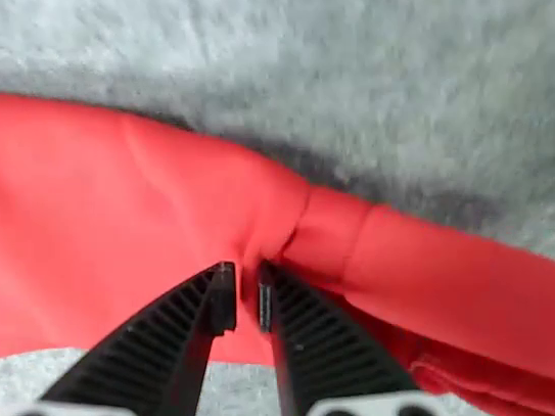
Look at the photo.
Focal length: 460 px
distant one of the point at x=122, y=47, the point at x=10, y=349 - The point at x=10, y=349.
